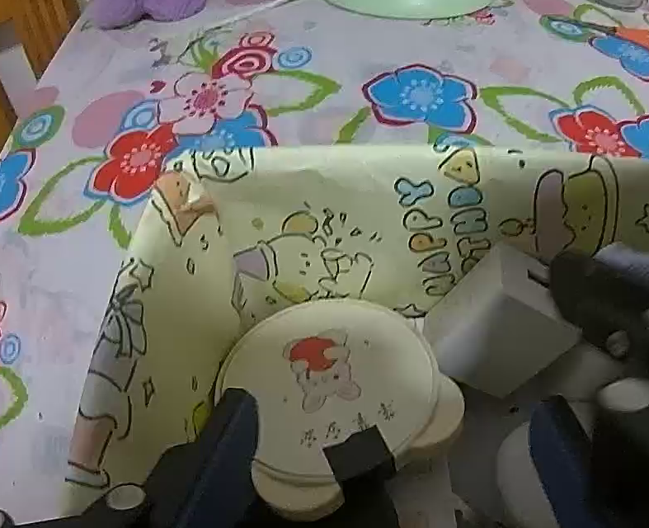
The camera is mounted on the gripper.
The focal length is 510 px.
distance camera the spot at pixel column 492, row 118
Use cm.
30.9 centimeters
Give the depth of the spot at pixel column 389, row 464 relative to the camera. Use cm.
13.7 centimeters
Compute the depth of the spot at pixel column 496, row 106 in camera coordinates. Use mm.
318 millimeters
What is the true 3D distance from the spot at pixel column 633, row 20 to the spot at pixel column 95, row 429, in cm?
56.5 centimeters
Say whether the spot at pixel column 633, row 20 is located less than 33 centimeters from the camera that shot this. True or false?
False
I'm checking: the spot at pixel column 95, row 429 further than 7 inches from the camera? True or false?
False
